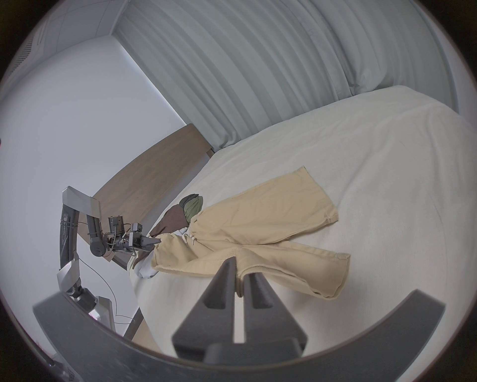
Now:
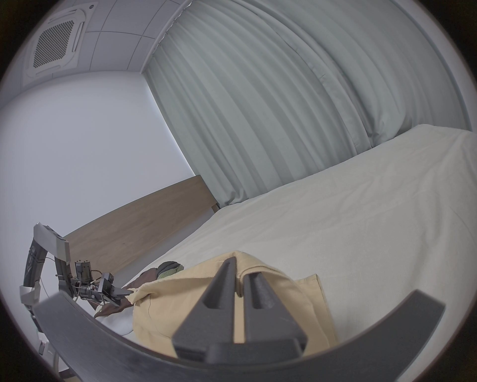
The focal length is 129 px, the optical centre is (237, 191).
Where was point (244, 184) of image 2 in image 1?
[236, 127]
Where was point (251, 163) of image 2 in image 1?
[242, 106]
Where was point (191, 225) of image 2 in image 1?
[192, 170]
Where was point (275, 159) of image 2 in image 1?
[264, 102]
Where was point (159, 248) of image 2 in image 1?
[169, 194]
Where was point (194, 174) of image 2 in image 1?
[185, 123]
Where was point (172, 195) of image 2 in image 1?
[170, 146]
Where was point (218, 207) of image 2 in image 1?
[213, 151]
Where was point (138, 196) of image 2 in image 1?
[138, 152]
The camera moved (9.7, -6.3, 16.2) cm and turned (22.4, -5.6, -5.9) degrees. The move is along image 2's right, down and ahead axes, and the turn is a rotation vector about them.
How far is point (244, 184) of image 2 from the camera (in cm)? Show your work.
In image 1: (236, 127)
Lens distortion: small
Corrected for the turn = (236, 127) rotated by (-22.4, 5.6, 5.9) degrees = (252, 183)
Disparity in x = 252 - 244 = 8 px, too small to triangulate
Depth by eye ≈ 123.0 cm
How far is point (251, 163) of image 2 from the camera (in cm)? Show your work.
In image 1: (242, 106)
Lens distortion: too large to triangulate
Depth by eye ≈ 111.7 cm
